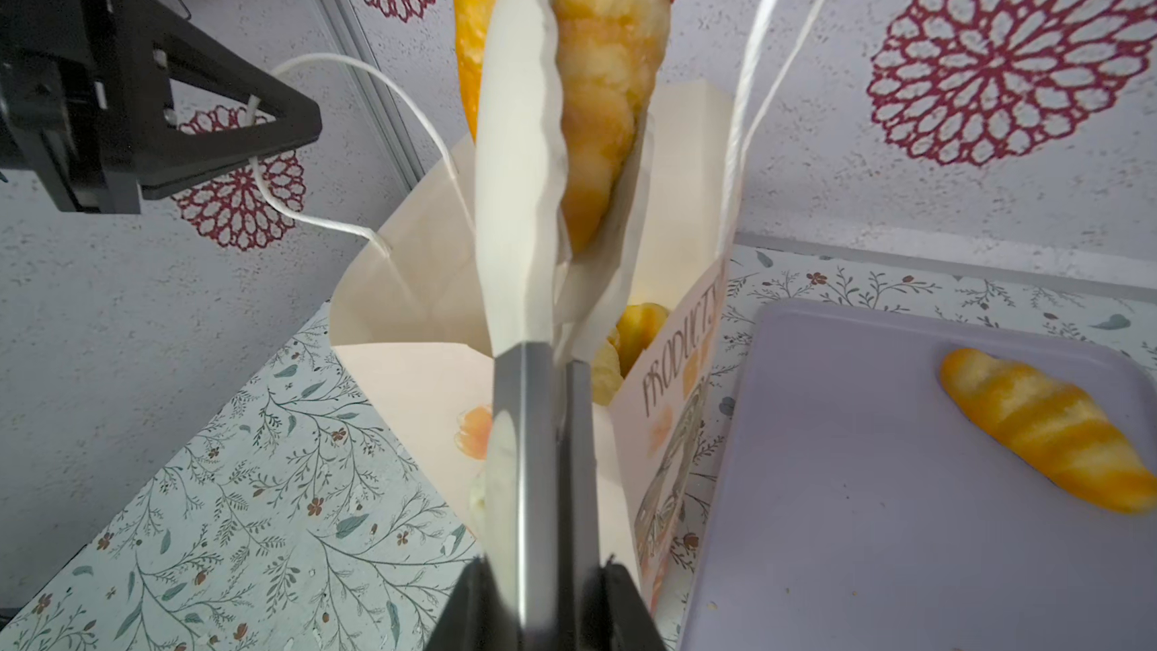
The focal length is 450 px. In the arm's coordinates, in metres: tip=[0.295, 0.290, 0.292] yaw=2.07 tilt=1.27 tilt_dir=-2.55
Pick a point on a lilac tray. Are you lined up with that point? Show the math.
Lilac tray: at (894, 547)
Where the gripper would land if lowered straight down: (542, 591)
Offset right in the picture ≈ 0.176 m
Offset up in the picture ≈ 0.091 m
Picture right, in the arm's axes = (cos(yaw), sin(yaw)) = (cos(2.07), sin(2.07)) = (-0.479, 0.878)
Picture up, in the arm's axes = (-sin(yaw), cos(yaw)) = (-0.878, -0.479)
Move = offset right * picture right + offset up * picture up = 0.176 * (-0.479, 0.878) + 0.091 * (-0.878, -0.479) = (-0.164, 0.111) m
Target = tip + move = (0.295, 0.290) + (-0.164, 0.111) = (0.131, 0.401) m
Length of the move = sqrt((-0.164)^2 + 0.111^2) = 0.198 m
Lined up (within 0.02 m)? 0.198 >= 0.02, so no
